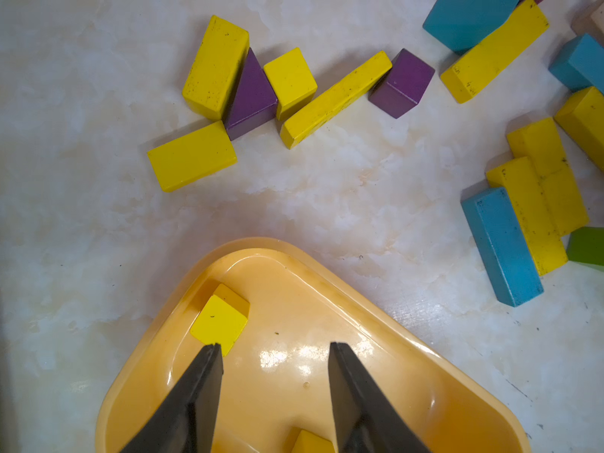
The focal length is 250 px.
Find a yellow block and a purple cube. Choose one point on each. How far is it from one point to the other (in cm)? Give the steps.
Yellow block: at (225, 41), depth: about 17.6 cm
Purple cube: at (396, 95), depth: about 19.1 cm
Difference in the image plane: about 12.9 cm
Depth difference = 19.1 - 17.6 = 1.5 cm
Distance = sqrt(difference in the image plane^2 + depth difference^2) = sqrt(12.9^2 + 1.5^2) = 13.0 cm
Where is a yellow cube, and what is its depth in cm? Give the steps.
Position in the image: (288, 73)
Edges: (274, 92), (311, 73)
Apparent size = sqrt((311 - 274)^2 + (92 - 73)^2) = 42 px
Real size: about 2.9 cm
Distance from the camera = focal length * real size / apparent size = 250 * 2.9 / 42 = 17.3 cm
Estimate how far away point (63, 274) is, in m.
0.195
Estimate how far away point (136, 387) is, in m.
0.154
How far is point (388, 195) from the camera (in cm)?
21.5
